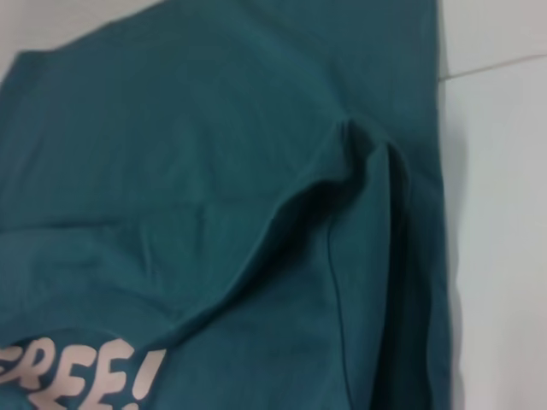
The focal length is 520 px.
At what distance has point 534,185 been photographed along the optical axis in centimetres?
26.4

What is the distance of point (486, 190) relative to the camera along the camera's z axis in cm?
27.4

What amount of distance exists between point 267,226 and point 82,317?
18.2 cm

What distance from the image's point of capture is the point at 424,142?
304 mm

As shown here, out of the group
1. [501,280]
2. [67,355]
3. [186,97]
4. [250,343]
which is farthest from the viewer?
[186,97]

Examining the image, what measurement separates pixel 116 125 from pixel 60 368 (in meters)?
0.22

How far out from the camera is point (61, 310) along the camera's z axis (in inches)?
15.21

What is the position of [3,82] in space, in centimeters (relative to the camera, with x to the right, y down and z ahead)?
(-33.1, -15.0, 63.0)

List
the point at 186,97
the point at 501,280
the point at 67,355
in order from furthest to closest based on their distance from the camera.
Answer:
the point at 186,97
the point at 67,355
the point at 501,280

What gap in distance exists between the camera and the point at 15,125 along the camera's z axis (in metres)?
0.57

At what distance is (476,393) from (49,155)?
0.43 m

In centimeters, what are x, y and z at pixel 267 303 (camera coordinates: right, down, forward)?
(-0.6, 5.6, 29.9)

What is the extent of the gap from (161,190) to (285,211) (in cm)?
16.0

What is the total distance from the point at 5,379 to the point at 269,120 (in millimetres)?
265

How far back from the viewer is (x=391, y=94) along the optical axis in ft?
1.10

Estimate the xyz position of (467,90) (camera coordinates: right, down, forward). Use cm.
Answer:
(11.2, -6.9, 30.9)

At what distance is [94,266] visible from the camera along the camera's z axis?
1.289 ft

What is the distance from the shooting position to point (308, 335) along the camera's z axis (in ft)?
0.92

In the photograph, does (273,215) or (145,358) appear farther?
(145,358)

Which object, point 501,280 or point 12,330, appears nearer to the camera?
point 501,280

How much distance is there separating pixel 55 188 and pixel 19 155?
0.308 ft

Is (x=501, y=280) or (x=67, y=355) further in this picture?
(x=67, y=355)

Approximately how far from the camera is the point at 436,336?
0.817ft
